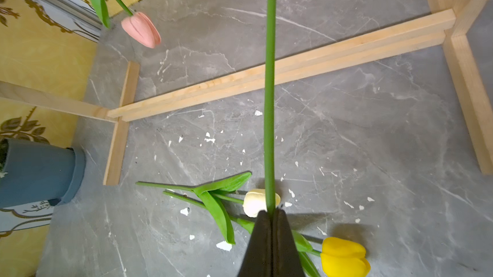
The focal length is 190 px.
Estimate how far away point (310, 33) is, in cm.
30.3
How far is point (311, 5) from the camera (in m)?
0.315
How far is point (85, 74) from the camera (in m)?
0.653
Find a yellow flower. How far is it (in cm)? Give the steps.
Pixel: (345, 263)
Endpoints: (321, 259), (365, 259)
Span in the image = 365 − 321 = 44 px
Actual span ≈ 4.1 cm
Depth = focal length × actual span ÷ span in the image = 190 × 4.1 ÷ 44 = 17.7 cm
